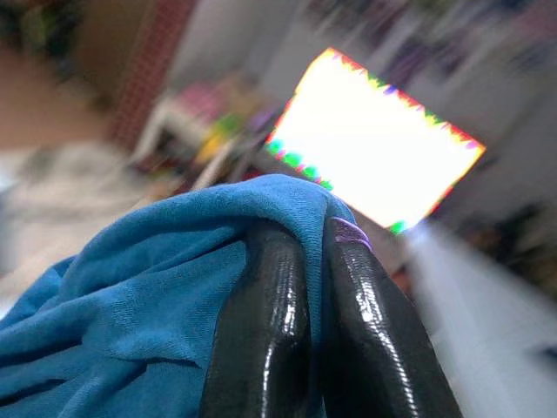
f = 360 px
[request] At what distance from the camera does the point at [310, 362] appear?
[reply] 6.6 centimeters.
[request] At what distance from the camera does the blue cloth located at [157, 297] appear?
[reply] 9.8 centimeters.
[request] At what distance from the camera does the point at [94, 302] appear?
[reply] 10.3 centimeters.
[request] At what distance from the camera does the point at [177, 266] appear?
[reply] 10.0 centimeters.
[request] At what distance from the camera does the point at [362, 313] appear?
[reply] 6.0 centimeters.
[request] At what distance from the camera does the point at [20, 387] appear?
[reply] 11.2 centimeters.
